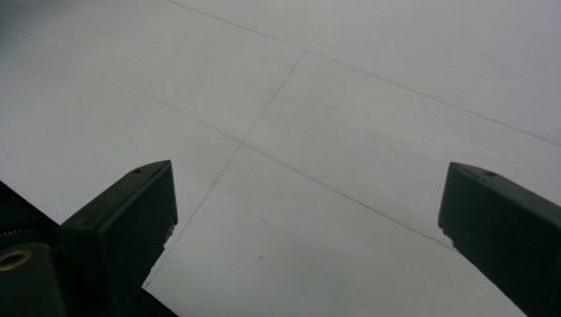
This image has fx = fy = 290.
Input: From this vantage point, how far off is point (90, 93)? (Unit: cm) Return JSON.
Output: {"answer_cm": 23.5}
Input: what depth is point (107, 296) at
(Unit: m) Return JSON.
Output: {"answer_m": 0.062}
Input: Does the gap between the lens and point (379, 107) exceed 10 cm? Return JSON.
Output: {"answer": true}
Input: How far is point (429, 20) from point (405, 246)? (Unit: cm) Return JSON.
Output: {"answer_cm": 18.0}
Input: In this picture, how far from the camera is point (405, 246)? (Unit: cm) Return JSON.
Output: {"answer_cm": 16.7}
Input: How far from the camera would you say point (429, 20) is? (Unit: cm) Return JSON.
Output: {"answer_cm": 23.0}
